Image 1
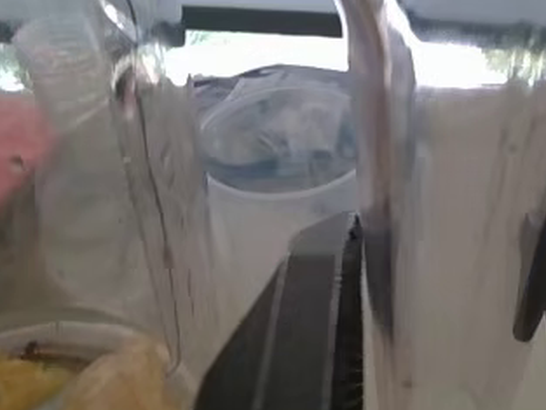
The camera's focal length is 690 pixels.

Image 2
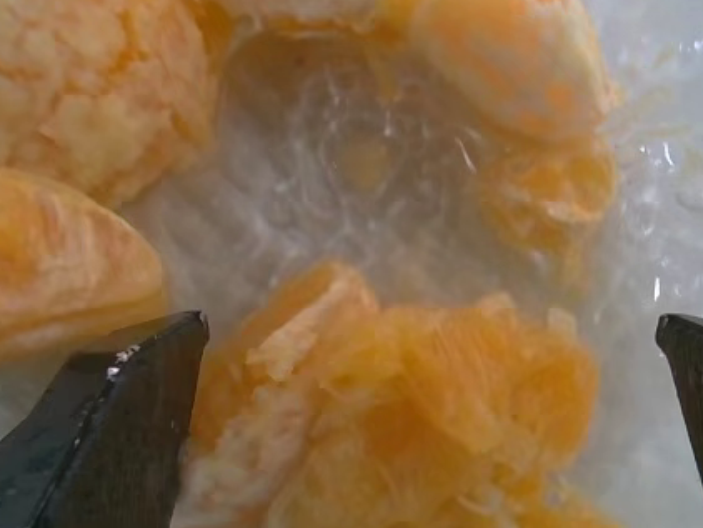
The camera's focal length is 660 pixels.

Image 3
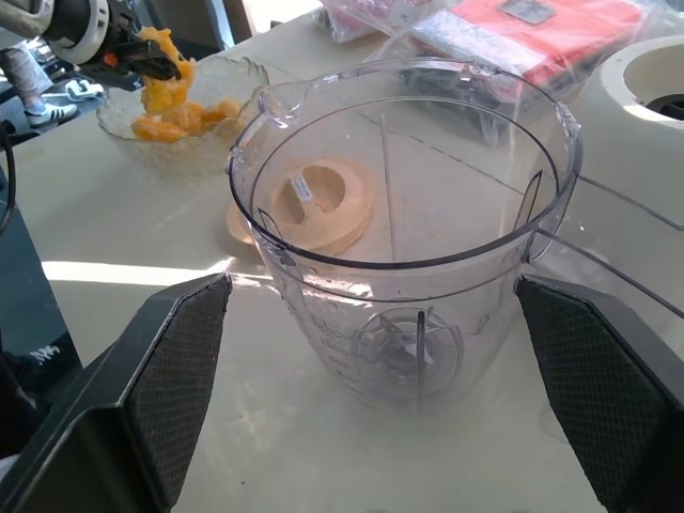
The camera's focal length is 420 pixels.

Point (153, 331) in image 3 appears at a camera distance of 6.6 centimeters.
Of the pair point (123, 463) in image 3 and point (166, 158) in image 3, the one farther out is point (166, 158) in image 3.
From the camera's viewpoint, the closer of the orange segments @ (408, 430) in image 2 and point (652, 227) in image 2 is the orange segments @ (408, 430) in image 2.
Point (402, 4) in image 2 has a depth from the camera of 10.4 centimeters.
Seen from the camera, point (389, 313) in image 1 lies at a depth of 9.1 centimeters.
